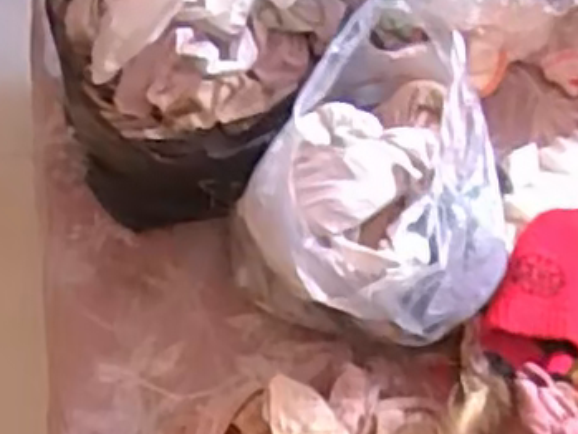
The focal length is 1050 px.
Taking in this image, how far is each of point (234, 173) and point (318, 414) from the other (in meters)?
0.221

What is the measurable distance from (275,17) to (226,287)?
0.802 ft

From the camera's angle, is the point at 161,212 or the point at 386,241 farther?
the point at 161,212

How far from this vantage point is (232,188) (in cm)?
93.3

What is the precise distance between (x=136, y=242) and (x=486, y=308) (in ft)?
1.130

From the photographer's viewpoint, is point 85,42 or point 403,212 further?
point 85,42

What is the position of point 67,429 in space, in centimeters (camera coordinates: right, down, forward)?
(-18.6, 17.8, 89.4)

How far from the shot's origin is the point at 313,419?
799mm

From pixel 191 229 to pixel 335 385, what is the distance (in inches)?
9.13

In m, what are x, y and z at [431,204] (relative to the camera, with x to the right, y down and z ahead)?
(0.109, -0.010, 0.800)

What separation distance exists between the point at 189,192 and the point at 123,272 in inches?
3.76

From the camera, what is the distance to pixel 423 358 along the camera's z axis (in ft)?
2.902

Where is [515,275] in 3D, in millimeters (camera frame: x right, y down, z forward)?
(178, 46, 816)

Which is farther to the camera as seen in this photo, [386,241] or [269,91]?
[269,91]

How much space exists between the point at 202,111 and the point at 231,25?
0.077m

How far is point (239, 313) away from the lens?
36.38 inches

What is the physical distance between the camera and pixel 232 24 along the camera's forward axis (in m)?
0.897

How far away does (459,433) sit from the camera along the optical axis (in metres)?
0.756

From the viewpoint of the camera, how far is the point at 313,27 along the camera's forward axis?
90.6 centimetres

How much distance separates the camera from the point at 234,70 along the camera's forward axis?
889 millimetres

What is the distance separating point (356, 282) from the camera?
0.738 m
